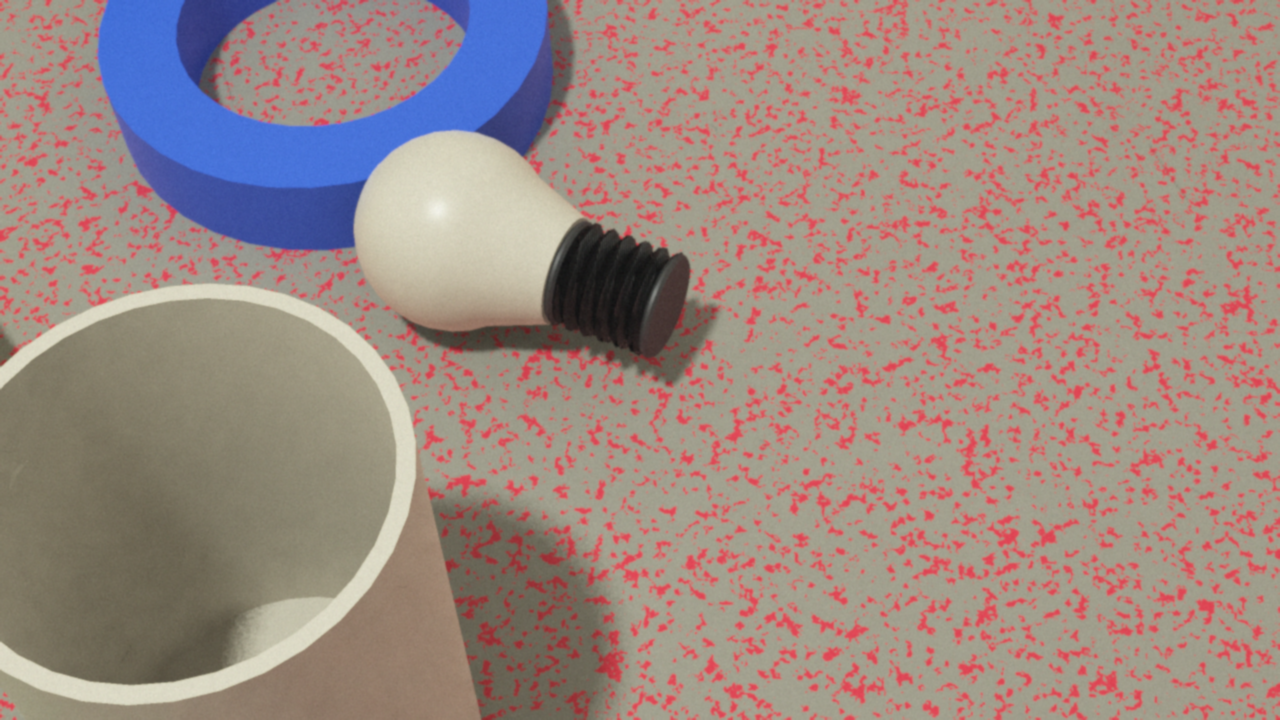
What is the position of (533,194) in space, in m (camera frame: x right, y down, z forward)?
(-0.024, -0.038, 0.398)

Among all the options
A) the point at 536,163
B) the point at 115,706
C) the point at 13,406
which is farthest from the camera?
the point at 536,163

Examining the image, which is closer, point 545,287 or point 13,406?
point 13,406

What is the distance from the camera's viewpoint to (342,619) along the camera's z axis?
0.258 metres

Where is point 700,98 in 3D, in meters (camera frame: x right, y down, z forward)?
(0.016, -0.070, 0.468)

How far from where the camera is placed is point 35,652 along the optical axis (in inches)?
12.07

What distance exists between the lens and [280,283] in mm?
435

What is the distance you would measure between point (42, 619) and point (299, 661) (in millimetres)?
80

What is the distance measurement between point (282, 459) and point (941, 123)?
0.211m

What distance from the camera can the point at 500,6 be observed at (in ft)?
1.493

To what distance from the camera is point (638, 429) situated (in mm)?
408

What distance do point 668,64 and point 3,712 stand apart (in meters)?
0.235

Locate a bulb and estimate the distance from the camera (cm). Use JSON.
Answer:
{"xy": [506, 249], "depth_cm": 39.2}

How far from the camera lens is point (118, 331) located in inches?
11.58

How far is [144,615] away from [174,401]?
0.061m

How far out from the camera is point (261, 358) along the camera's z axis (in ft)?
1.002

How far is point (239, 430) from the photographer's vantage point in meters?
0.325

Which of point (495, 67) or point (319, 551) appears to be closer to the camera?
point (319, 551)
